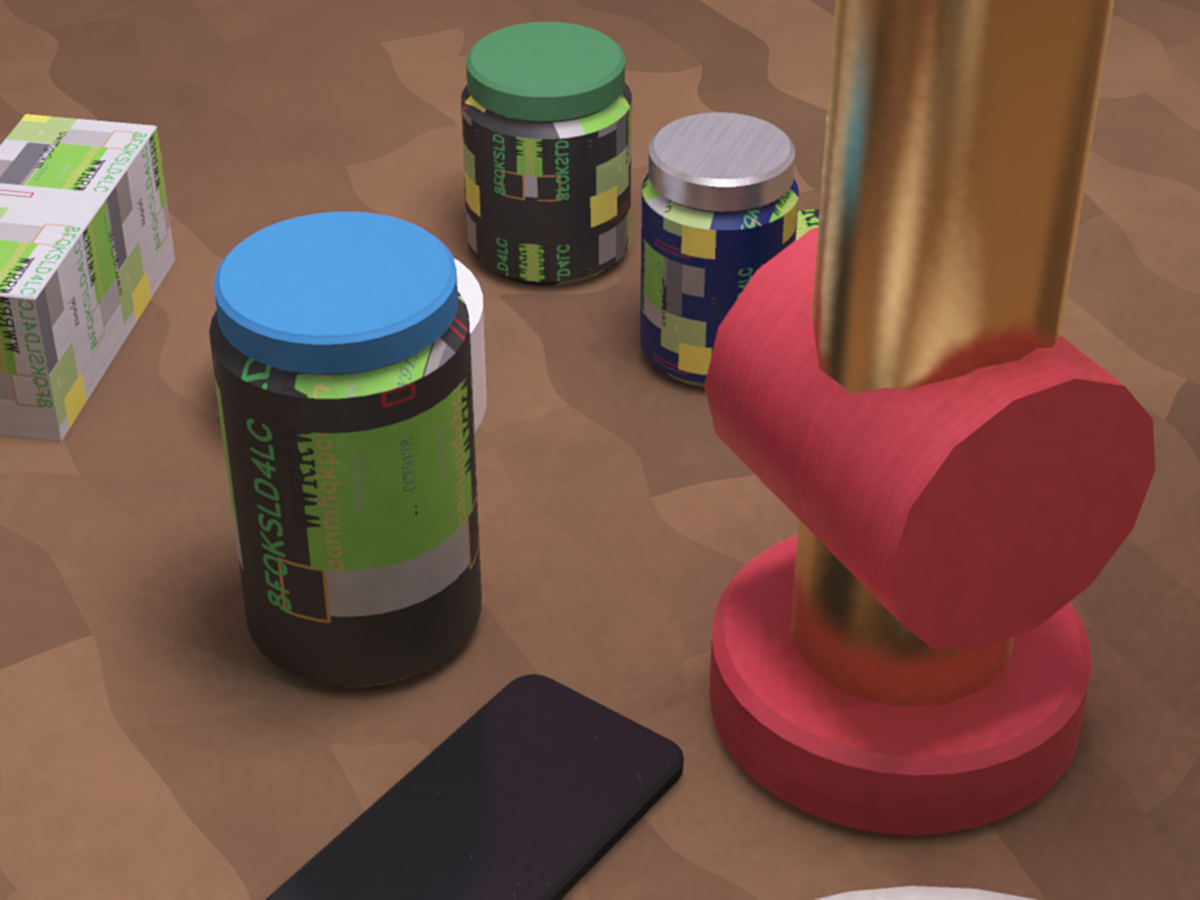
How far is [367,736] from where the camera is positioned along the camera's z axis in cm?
74.1

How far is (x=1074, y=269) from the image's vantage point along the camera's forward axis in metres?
0.976

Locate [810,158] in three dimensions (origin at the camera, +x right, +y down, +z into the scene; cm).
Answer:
(10.2, -14.1, 105.6)

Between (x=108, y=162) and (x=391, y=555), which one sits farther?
(x=108, y=162)

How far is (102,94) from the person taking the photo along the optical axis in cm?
110.9

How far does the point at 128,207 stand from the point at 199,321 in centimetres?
5.9

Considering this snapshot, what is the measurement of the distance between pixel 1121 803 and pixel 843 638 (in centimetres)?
11.1

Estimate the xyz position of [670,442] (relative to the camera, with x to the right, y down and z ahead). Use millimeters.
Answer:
(28, -3, 873)

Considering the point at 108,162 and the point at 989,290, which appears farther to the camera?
the point at 108,162

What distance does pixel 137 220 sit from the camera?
36.59 inches

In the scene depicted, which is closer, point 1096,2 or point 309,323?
point 1096,2

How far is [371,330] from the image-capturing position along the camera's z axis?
0.673m

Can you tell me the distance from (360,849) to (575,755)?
0.260 ft

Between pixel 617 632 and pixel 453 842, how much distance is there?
0.396 ft

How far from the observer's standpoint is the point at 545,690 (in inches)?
29.40

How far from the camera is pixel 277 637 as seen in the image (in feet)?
2.462

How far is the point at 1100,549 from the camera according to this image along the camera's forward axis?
0.670 m
